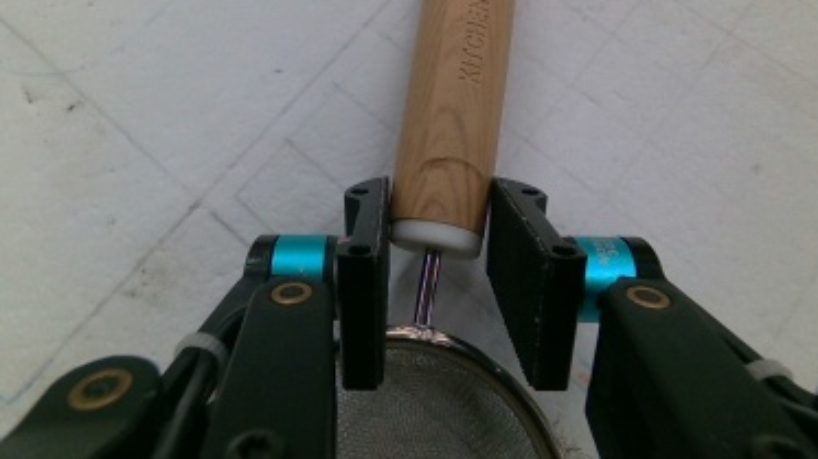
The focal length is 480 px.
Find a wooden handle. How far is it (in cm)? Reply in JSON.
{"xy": [448, 146], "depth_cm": 8.9}
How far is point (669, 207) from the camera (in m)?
0.12
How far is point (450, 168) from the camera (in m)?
0.09
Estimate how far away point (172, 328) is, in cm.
11.3
